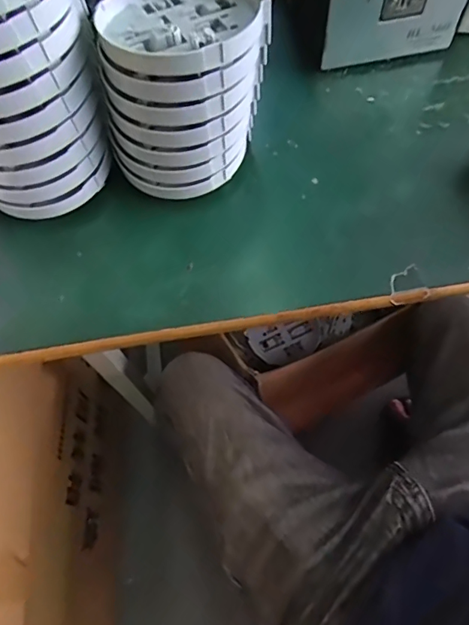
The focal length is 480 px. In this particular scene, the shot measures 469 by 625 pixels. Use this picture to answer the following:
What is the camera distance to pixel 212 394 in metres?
0.561

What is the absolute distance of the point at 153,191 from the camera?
1.197 feet

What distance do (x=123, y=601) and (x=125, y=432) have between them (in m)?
0.314

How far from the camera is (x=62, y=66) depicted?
0.955 feet

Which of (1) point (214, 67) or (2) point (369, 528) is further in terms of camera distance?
(2) point (369, 528)

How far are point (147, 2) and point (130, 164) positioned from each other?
4.30 inches

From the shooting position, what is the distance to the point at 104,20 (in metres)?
0.306

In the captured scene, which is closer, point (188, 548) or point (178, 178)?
point (178, 178)

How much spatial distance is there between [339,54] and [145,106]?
0.205 meters

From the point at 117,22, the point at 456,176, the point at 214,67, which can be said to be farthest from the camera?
the point at 456,176

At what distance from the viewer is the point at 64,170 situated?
33.6cm

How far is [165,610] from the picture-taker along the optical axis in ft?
3.121

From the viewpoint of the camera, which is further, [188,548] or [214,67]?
[188,548]

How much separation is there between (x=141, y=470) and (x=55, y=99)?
2.818 feet

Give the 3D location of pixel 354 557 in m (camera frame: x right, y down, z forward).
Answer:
(0.109, 0.222, 0.436)

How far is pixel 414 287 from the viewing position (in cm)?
34.1

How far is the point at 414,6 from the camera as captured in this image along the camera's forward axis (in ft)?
1.246

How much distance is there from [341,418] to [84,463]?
49.5 cm

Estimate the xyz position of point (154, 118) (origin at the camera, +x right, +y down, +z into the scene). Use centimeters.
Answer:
(-5.2, -12.6, 30.6)

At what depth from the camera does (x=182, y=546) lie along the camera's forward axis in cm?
100.1

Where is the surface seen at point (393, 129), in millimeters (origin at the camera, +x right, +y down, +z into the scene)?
(135, -156, 401)

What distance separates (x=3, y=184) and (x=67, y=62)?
0.328ft

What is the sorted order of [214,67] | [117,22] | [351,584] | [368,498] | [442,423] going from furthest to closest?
[442,423] → [368,498] → [351,584] → [117,22] → [214,67]
